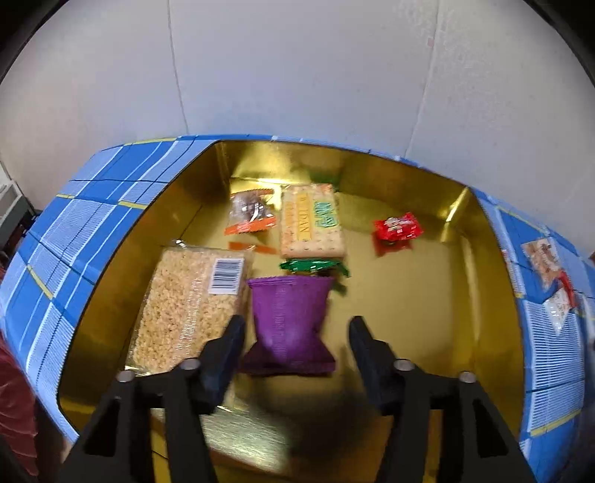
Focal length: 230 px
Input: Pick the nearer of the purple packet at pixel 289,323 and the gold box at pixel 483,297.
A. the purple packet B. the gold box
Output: A
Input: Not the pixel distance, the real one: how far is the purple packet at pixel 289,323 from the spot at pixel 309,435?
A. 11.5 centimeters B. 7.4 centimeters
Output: B
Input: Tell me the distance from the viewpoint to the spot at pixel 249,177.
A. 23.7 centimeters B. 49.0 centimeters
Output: A
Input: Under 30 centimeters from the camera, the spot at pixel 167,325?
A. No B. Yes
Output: B
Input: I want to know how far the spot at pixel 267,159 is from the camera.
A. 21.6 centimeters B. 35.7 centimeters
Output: A
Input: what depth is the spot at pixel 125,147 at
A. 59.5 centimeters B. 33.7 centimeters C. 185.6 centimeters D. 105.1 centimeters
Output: B
